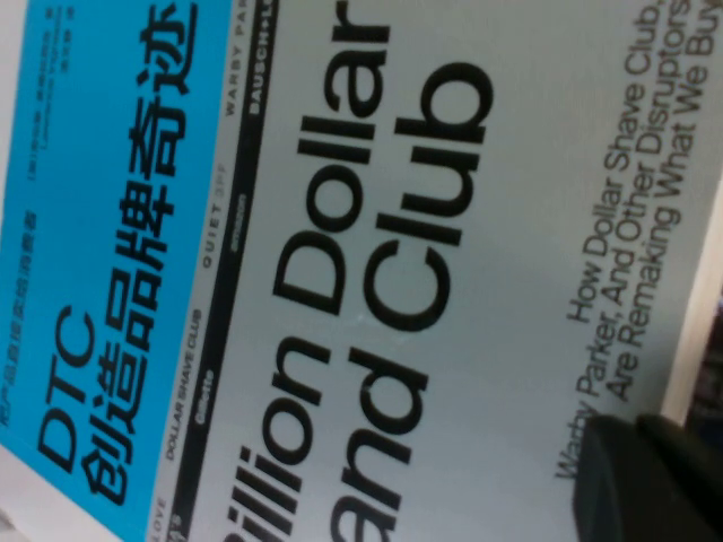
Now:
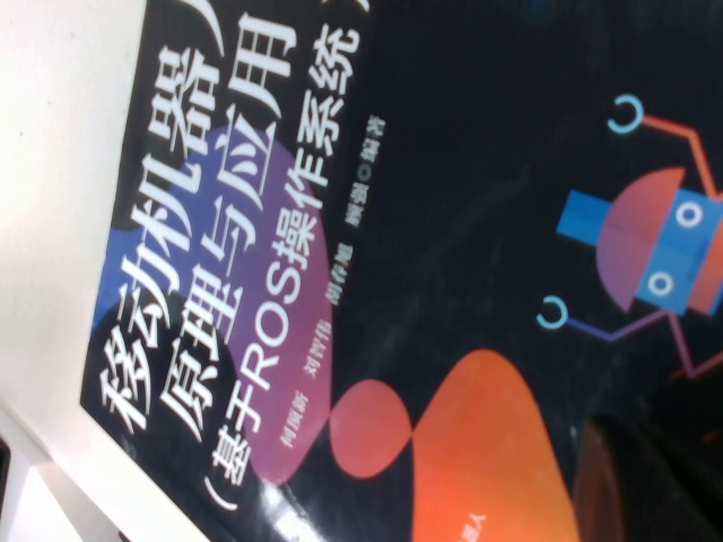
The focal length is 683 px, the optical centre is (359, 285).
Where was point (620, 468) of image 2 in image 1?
on the gripper
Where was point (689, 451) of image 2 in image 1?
on the gripper
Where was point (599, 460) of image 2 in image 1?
on the gripper
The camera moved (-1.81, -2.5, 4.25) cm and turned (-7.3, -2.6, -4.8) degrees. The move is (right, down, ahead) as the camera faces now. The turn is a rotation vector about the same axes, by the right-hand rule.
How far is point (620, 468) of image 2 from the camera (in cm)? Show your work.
Match in image 1: it moves with the camera, so can't triangulate
Depth by eye ≈ 9.7 cm
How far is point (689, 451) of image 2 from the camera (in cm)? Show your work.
Match in image 1: it moves with the camera, so can't triangulate
Depth by eye ≈ 10.2 cm
